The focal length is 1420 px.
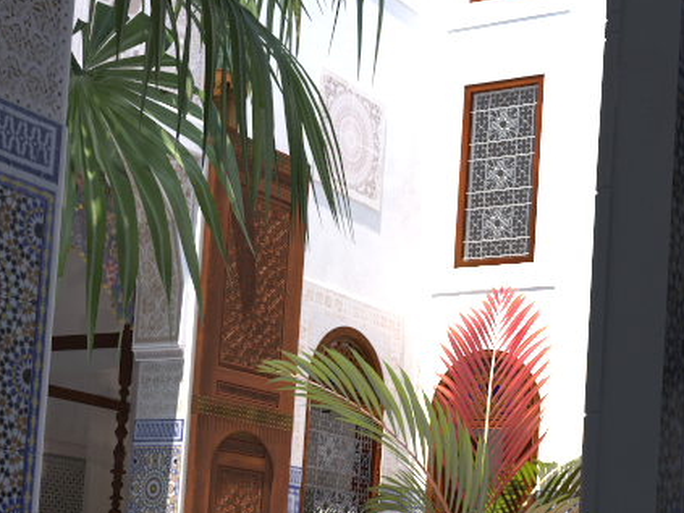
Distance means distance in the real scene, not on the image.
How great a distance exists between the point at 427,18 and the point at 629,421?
6543 mm

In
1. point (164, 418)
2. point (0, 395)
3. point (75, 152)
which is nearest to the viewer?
point (0, 395)

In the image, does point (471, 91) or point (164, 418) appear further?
point (471, 91)

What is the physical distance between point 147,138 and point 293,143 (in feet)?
4.55

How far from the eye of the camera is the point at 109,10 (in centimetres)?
373

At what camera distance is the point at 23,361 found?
2254 millimetres

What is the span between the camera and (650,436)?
1.36 m

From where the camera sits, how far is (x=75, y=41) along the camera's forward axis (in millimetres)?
5671

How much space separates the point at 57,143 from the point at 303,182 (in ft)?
2.17

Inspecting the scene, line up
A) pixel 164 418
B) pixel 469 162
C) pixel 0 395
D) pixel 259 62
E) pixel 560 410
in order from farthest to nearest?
1. pixel 469 162
2. pixel 560 410
3. pixel 164 418
4. pixel 259 62
5. pixel 0 395

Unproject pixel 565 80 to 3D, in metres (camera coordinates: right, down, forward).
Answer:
(1.13, -0.88, 7.35)

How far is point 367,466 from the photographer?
706 cm

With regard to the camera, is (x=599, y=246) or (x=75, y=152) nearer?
(x=599, y=246)

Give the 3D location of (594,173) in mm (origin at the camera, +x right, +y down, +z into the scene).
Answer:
(1249, -410, 7122)

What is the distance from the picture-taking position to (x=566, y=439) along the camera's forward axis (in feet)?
22.5

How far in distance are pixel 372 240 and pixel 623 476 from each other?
5821 millimetres

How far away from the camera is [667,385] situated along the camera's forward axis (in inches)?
62.5

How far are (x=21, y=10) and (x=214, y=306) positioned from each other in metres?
3.74

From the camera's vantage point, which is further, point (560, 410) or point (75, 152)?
point (560, 410)

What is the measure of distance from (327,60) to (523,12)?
1210 millimetres

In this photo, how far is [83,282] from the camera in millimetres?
9420

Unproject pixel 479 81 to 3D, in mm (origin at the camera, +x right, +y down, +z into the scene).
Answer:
(725, -895, 7648)

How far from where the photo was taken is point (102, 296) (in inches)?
376
